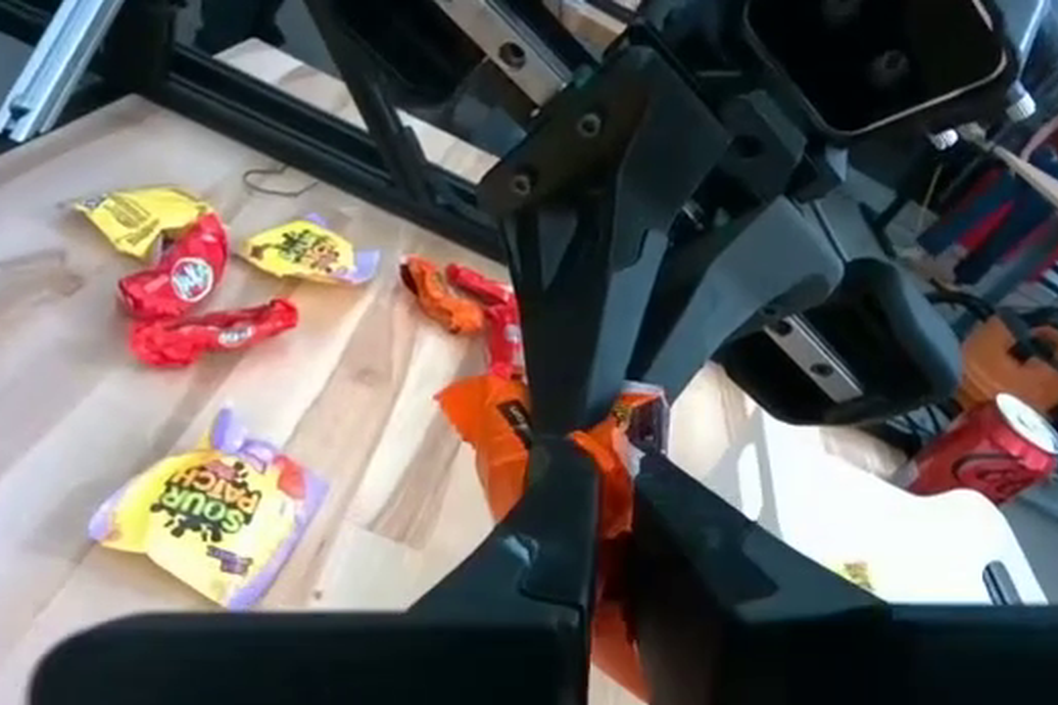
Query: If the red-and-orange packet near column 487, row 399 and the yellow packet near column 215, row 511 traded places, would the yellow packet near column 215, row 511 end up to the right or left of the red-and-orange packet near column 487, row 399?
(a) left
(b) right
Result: (b) right
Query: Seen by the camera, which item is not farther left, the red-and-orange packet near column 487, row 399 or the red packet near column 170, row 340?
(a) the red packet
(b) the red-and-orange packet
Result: (b) the red-and-orange packet
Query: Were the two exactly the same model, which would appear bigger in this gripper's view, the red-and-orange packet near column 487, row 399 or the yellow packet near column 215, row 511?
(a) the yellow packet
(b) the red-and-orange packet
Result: (b) the red-and-orange packet
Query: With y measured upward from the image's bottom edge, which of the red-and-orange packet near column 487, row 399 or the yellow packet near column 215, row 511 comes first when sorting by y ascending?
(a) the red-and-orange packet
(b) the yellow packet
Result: (b) the yellow packet
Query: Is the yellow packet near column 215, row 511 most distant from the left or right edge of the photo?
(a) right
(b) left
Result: (a) right
